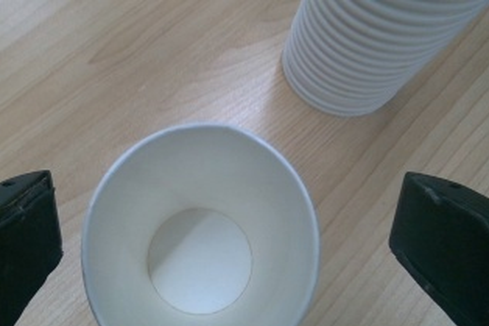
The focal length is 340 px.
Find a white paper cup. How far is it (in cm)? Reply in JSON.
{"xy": [200, 230], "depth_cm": 18.1}
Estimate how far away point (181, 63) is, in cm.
21.0
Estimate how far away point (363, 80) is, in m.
0.165
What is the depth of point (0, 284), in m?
0.069
